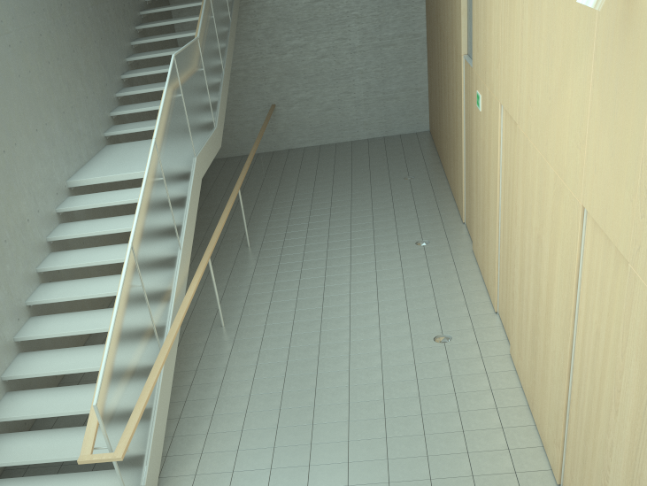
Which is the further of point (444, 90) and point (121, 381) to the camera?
point (444, 90)

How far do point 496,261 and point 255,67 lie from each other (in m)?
9.54

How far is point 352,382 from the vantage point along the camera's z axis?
7.23 m

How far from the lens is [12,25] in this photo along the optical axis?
345 inches

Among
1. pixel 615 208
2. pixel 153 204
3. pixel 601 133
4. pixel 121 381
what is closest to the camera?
pixel 615 208

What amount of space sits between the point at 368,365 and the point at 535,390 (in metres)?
1.91

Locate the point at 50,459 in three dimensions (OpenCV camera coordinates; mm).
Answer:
(-2250, 1691, 5955)

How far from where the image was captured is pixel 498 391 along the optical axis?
6740 mm

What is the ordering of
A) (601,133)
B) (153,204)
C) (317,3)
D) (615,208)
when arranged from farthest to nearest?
(317,3) > (153,204) > (601,133) > (615,208)

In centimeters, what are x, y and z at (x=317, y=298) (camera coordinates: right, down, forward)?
(-7, 64, 931)

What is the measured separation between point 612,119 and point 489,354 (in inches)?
146

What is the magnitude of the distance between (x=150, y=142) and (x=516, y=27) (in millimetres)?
5534

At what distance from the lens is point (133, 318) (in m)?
6.10

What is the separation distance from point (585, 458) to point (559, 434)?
587 mm

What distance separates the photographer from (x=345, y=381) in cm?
726

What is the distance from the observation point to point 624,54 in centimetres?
394

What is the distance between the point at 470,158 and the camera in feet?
33.7

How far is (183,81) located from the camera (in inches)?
364

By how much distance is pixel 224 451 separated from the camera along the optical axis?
6333 millimetres

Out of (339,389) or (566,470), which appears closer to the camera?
(566,470)

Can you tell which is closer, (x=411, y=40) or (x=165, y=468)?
(x=165, y=468)

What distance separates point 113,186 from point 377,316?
4498 mm

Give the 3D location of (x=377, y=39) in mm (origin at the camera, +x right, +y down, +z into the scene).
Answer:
(1005, -3604, 16279)
